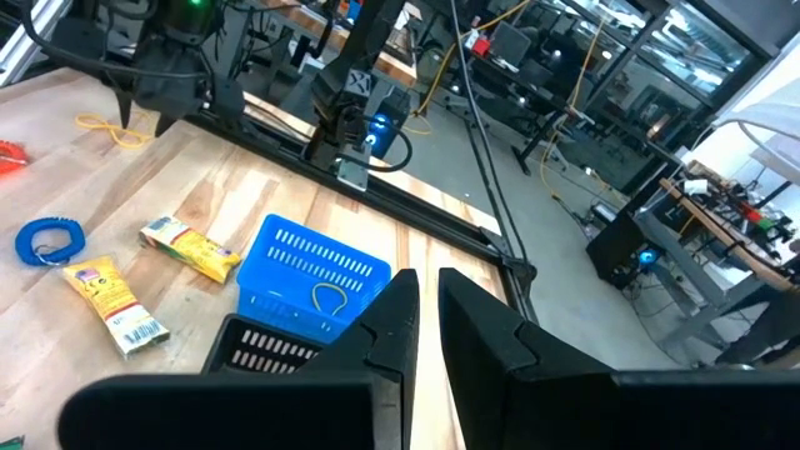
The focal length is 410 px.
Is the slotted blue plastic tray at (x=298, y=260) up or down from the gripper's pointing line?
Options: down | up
down
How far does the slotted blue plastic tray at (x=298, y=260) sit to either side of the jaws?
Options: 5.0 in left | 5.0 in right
5.0 in left
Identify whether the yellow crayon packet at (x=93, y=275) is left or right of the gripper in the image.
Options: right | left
left
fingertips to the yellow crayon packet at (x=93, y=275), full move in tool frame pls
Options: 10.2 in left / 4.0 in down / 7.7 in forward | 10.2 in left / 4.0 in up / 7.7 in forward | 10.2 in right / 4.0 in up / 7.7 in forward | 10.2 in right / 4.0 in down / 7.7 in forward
10.2 in left / 4.0 in down / 7.7 in forward
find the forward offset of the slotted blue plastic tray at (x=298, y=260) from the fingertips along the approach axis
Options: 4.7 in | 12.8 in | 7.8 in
12.8 in
